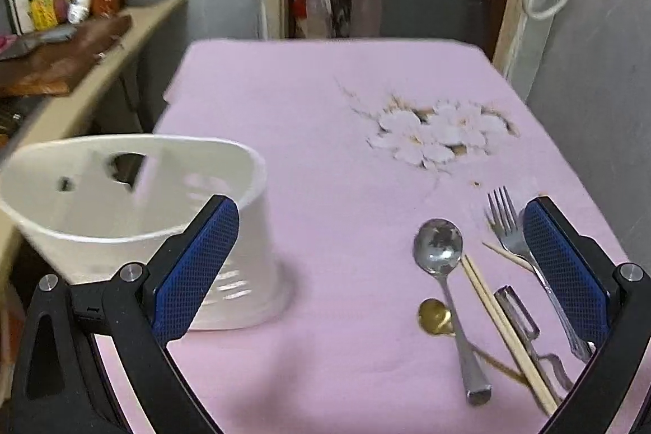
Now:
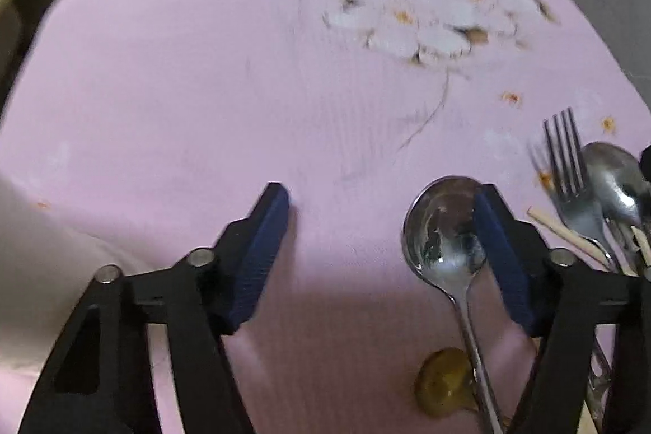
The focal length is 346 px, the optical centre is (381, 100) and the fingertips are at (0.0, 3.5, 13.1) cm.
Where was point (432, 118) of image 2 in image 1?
[429, 196]
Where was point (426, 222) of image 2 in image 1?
[427, 239]
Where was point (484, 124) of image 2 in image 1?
[459, 198]
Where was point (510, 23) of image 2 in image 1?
[483, 139]
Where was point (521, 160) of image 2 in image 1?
[479, 217]
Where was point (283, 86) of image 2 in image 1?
[347, 179]
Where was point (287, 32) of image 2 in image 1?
[344, 148]
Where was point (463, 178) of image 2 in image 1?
[445, 221]
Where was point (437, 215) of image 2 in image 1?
[429, 236]
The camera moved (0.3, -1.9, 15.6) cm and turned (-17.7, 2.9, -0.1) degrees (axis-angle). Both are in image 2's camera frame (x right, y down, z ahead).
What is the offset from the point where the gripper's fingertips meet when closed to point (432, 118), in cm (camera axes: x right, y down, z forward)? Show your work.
Same point in image 1: (429, 196)
Lens distortion: too large to triangulate
Depth: about 17.5 cm
Right of the camera = (x - centre x) * depth / focal length = (432 - 381) * 17.5 / 346 = 2.6 cm
Down from the camera = (y - centre y) * depth / focal length = (118 - 100) * 17.5 / 346 = 0.9 cm
From the fingertips = (right, down, depth) - fingertips = (2.6, 0.9, 17.5) - (0.0, 3.5, 13.1) = (2.6, -2.6, 4.4) cm
Would the fingertips close on that exact spot? no
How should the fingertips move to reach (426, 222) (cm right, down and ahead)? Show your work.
Same point in image 1: (427, 239)
Lens distortion: too large to triangulate
Depth: about 12.6 cm
Right of the camera: about 1.7 cm
Down from the camera: about 4.7 cm
From the fingertips = (right, down, depth) - fingertips = (1.7, 4.7, 12.6) - (0.0, 3.5, 13.1) = (1.7, 1.2, -0.5) cm
Would the fingertips close on that exact spot? maybe
